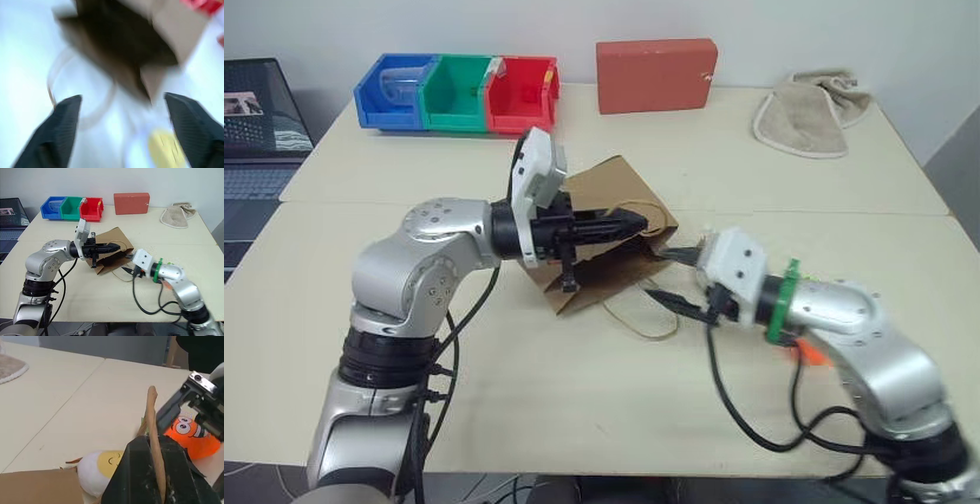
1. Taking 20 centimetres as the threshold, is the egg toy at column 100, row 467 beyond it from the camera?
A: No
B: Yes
B: Yes
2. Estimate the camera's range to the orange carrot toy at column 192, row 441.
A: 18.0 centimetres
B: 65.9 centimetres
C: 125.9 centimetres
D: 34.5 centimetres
D: 34.5 centimetres
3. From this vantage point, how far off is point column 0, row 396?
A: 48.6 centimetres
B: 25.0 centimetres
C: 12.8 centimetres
A: 48.6 centimetres
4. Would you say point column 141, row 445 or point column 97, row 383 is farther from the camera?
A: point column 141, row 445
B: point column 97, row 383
B: point column 97, row 383
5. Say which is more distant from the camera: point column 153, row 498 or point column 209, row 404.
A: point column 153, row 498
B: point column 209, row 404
B: point column 209, row 404
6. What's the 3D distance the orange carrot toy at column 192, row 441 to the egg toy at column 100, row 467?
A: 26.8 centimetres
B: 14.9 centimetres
B: 14.9 centimetres
